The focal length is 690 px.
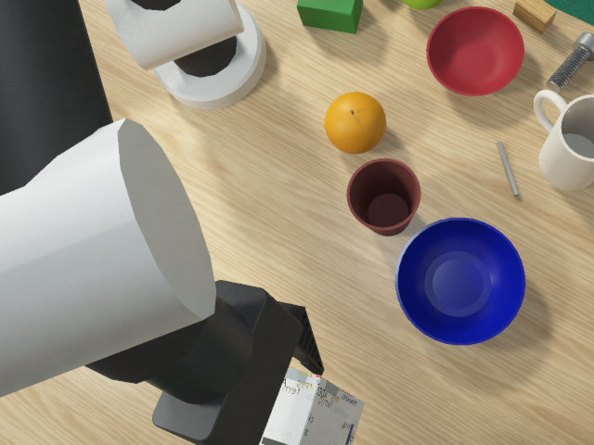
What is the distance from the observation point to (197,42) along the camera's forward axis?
71.8 centimetres

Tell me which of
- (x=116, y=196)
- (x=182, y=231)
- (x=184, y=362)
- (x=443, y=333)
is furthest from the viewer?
(x=443, y=333)

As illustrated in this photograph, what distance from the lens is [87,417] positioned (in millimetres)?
802

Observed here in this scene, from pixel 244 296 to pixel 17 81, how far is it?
0.208 meters

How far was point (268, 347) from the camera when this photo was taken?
1.518ft

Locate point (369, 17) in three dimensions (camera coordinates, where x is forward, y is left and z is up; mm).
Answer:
(837, -89, 251)

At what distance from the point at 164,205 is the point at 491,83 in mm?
551

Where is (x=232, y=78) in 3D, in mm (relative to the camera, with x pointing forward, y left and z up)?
(815, 76, 170)

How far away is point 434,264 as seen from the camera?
29.95 inches

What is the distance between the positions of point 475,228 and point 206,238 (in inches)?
12.24

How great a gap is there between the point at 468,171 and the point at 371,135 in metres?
0.122

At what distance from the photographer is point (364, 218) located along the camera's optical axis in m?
0.749

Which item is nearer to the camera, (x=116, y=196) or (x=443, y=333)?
(x=116, y=196)

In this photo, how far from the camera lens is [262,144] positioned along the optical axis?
2.721 ft

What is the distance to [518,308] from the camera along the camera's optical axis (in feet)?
2.304

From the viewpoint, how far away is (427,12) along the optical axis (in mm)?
825

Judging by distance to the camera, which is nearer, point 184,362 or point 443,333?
point 184,362
